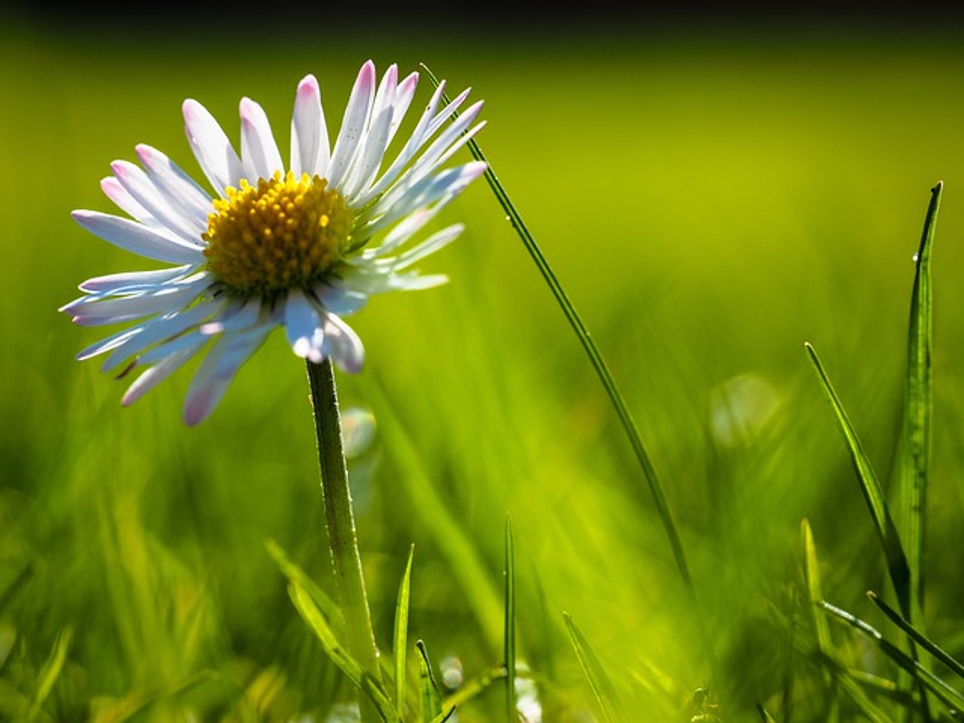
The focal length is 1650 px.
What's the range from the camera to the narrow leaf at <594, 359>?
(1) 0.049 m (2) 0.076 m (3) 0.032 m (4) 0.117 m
2
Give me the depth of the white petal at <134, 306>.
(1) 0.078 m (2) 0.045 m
1
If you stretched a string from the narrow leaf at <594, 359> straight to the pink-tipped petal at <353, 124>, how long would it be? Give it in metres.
0.016 m
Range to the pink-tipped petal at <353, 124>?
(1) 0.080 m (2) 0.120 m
1
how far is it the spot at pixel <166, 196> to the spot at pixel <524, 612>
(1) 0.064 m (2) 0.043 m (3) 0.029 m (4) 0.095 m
3
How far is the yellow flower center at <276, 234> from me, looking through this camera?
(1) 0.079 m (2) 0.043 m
1
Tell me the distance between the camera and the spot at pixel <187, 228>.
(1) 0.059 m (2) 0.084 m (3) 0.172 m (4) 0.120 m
2
